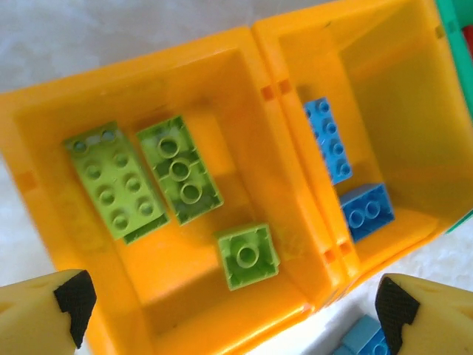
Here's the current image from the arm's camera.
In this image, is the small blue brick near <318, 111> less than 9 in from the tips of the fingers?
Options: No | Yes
Yes
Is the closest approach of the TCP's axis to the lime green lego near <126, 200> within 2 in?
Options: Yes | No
No
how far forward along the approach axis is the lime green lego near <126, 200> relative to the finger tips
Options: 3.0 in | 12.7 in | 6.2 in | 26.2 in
3.0 in
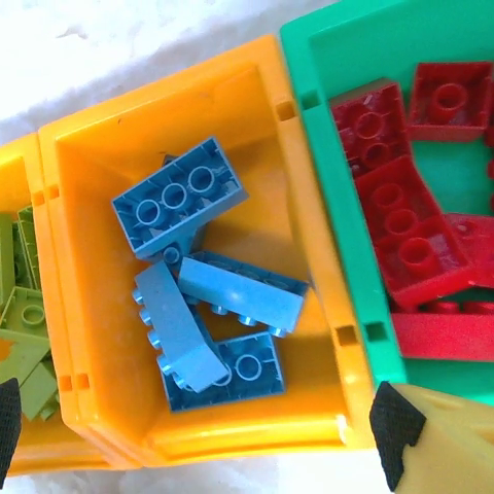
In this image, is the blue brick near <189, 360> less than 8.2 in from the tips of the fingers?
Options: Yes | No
Yes
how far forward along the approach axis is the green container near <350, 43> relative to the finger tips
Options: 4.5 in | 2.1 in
4.5 in
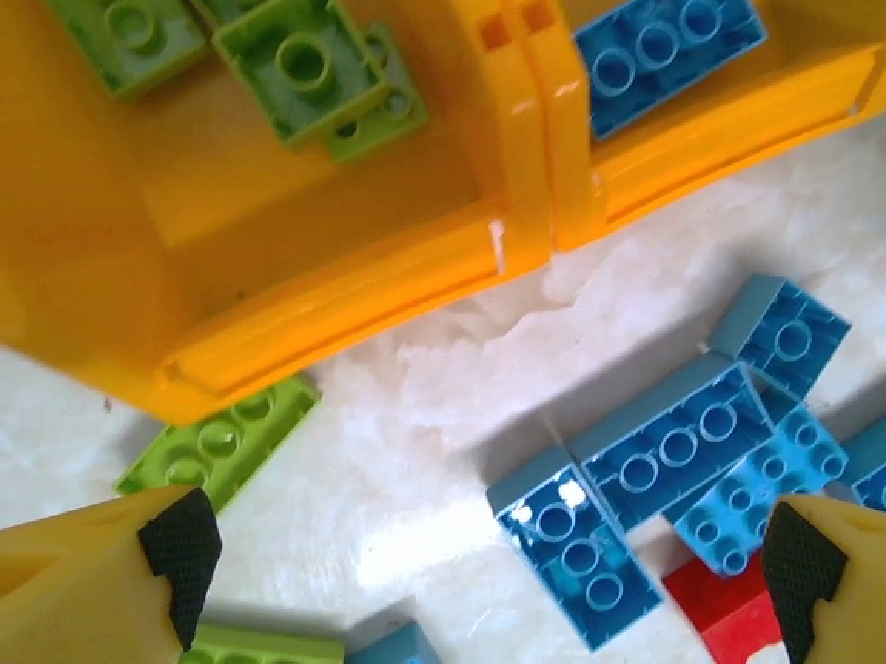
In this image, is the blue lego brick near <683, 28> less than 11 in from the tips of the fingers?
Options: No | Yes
Yes
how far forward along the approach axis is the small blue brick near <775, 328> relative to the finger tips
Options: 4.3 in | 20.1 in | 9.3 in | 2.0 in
4.3 in
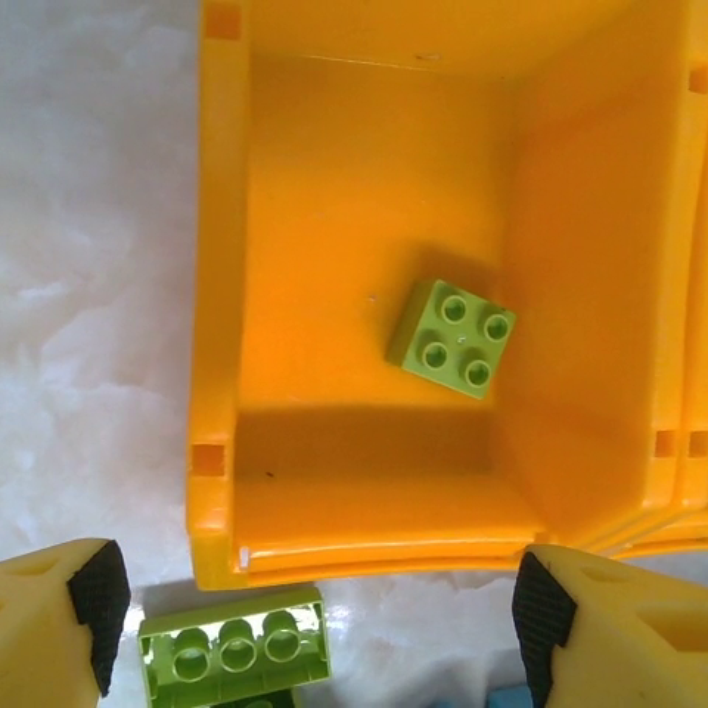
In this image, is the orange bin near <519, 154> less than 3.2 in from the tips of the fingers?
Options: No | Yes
No
